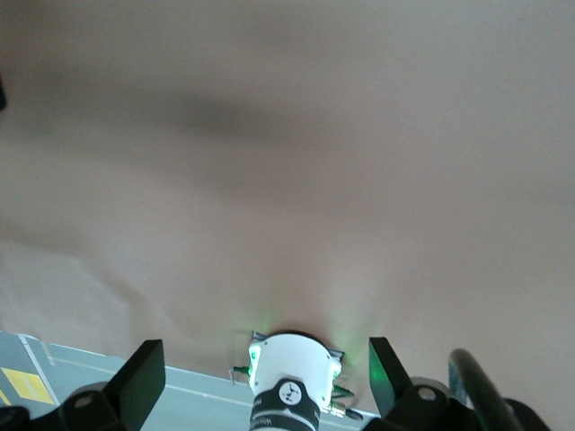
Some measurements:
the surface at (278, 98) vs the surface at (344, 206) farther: surface at (344, 206)
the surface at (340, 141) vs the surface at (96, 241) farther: surface at (96, 241)
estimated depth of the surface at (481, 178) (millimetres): 439
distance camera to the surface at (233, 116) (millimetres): 448
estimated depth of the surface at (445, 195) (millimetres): 461
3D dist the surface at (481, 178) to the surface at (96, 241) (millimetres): 630
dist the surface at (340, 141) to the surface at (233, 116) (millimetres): 142
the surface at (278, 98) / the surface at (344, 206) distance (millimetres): 174
